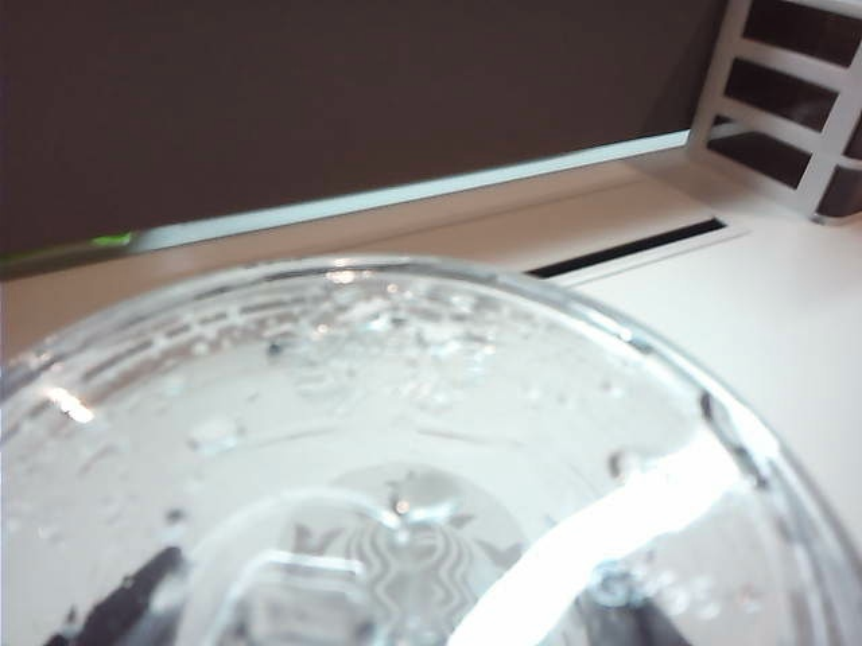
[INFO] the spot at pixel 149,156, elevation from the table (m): 0.065
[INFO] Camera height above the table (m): 0.226
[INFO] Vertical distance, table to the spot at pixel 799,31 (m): 0.129
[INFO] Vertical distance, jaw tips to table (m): 0.137
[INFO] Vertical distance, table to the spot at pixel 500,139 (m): 0.040
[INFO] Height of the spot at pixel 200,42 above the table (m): 0.128
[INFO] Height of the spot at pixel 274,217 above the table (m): 0.000
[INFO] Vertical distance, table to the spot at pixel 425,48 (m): 0.115
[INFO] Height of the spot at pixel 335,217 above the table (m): 0.000
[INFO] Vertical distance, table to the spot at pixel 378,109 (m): 0.077
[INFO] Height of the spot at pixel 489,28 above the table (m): 0.125
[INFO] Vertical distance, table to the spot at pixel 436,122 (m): 0.062
